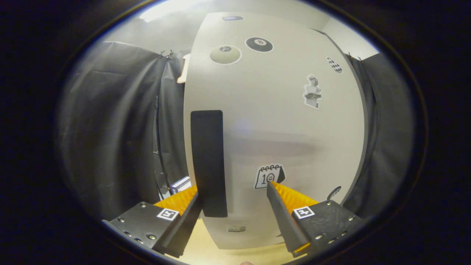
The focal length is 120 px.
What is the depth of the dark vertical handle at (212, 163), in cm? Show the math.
Actual size ≈ 2.9 cm
Opposite edges: (193, 164), (224, 163)
Size in the image = sqrt((224 - 193)^2 + (164 - 163)^2) = 31 px
Depth = focal length * actual size / size in the image = 120 * 2.9 / 31 = 11.2 cm
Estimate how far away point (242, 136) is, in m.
0.13
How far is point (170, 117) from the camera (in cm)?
70.0
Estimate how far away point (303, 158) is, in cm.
14.6
